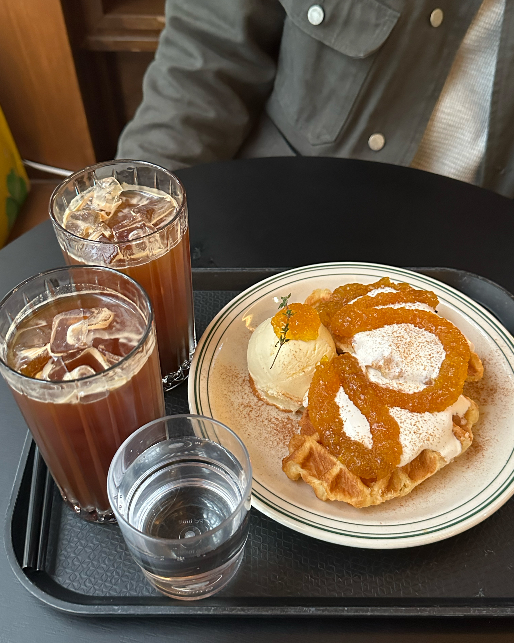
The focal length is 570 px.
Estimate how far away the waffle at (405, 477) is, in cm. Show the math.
Endpoints: (281, 463), (469, 446)
Real size ≈ 11.0 cm
Size in pixels = √((469 − 281)² + (463 − 446)²) = 189 px
Distance = focal length × real size / size in pixels = 570 × 11.0 / 189 = 33.2 cm
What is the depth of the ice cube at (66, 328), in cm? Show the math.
Endpoints: (71, 310), (70, 350)
Real size ≈ 2.0 cm
Size in pixels = √((71 − 70)² + (350 − 310)²) = 40 px
Distance = focal length × real size / size in pixels = 570 × 2.0 / 40 = 28.5 cm
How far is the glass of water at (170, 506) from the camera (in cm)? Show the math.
Endpoints: (178, 414), (178, 599)
Real size ≈ 9.8 cm
Size in pixels = 599 − 414 = 185 px
Distance = focal length × real size / size in pixels = 570 × 9.8 / 185 = 30.2 cm
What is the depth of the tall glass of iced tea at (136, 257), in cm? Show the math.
Endpoints: (147, 161), (163, 387)
Real size ≈ 14.2 cm
Size in pixels = √((163 − 147)² + (387 − 161)²) = 227 px
Distance = focal length × real size / size in pixels = 570 × 14.2 / 227 = 35.7 cm
